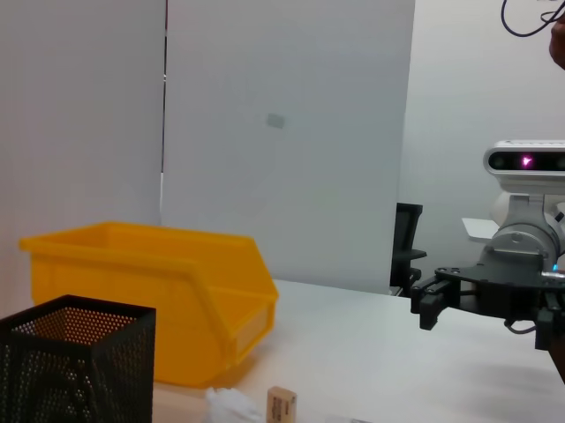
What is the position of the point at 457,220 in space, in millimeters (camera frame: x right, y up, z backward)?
(910, -35, -2717)

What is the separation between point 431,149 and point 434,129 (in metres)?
0.097

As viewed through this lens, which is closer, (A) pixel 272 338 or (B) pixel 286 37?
(A) pixel 272 338

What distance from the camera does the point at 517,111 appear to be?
2.595 m

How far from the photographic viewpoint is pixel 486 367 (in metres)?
0.577

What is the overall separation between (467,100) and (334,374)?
2.392 metres

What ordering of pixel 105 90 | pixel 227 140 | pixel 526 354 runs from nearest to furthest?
pixel 526 354 < pixel 105 90 < pixel 227 140

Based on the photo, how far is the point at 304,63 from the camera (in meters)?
0.856

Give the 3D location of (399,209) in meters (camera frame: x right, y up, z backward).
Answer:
(0.435, 0.016, -1.908)

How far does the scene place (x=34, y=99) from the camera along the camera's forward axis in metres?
0.642

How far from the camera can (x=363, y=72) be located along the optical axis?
83.6 cm

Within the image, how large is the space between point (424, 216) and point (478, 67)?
76.8cm

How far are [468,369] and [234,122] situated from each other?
53.1cm

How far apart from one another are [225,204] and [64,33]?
0.365 meters

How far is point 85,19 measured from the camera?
714mm

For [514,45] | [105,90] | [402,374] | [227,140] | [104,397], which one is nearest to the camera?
[104,397]

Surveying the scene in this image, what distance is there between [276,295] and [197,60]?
0.489m

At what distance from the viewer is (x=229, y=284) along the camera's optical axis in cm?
59.1

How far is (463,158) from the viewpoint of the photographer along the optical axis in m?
2.676

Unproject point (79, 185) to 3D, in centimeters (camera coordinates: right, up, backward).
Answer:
(-26.6, 3.8, -73.2)

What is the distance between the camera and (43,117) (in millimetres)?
659

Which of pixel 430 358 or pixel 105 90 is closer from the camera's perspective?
pixel 430 358

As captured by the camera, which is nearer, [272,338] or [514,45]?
[272,338]
